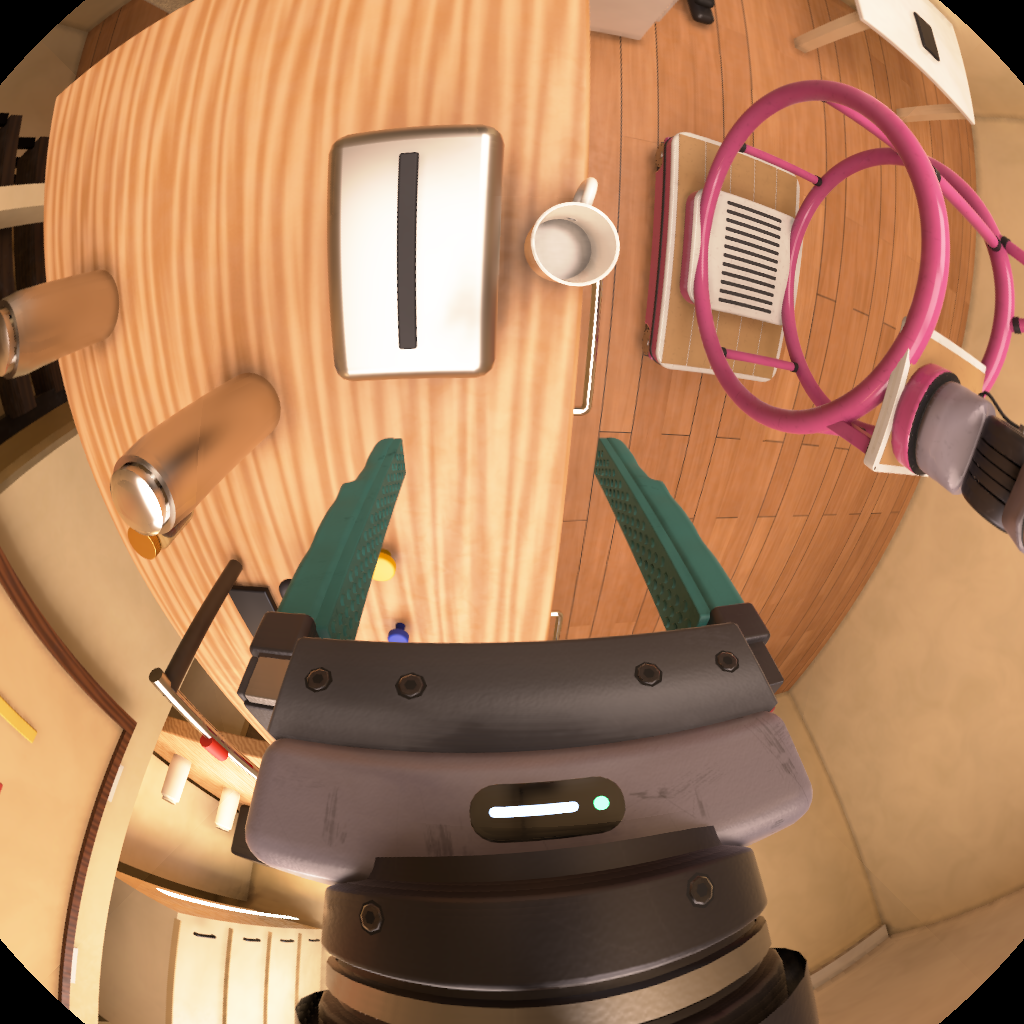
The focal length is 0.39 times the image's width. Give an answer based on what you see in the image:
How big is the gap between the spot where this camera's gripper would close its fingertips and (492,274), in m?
0.189

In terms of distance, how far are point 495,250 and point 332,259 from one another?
0.127 m

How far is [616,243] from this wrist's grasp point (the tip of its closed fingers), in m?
0.259

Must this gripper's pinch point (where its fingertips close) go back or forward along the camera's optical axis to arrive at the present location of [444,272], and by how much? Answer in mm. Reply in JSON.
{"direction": "forward", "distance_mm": 95}

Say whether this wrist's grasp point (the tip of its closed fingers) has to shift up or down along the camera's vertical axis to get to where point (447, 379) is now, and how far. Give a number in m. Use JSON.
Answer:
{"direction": "up", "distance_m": 0.126}

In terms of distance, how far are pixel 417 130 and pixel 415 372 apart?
20.2 centimetres

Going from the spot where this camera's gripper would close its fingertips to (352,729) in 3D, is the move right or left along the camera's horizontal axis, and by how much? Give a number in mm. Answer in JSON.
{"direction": "left", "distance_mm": 18}

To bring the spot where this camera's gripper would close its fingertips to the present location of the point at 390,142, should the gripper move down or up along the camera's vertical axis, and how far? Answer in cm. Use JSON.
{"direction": "up", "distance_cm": 24.8}

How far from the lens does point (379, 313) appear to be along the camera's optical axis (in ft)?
0.901

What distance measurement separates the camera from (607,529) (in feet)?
5.672

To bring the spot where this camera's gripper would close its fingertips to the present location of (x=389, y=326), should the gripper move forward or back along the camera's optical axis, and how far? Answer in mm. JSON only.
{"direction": "forward", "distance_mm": 115}

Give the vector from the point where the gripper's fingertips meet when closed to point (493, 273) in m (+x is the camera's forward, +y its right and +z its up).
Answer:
(0.104, -0.010, 0.159)

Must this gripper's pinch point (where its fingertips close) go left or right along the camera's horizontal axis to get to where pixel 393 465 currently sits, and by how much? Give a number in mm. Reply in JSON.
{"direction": "left", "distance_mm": 39}

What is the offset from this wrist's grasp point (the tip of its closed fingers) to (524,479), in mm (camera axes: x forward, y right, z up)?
(348, 21, 18)

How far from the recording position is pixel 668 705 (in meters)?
0.053

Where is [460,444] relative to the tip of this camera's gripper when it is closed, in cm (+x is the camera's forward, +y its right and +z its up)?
(31.5, -5.8, 5.8)

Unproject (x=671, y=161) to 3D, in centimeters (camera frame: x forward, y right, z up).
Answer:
(78.7, 46.4, 101.9)

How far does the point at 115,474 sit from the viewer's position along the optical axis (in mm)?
215

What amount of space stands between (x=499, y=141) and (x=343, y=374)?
0.747 feet

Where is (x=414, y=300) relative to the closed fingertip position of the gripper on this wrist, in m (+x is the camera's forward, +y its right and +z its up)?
(0.101, -0.069, 0.135)
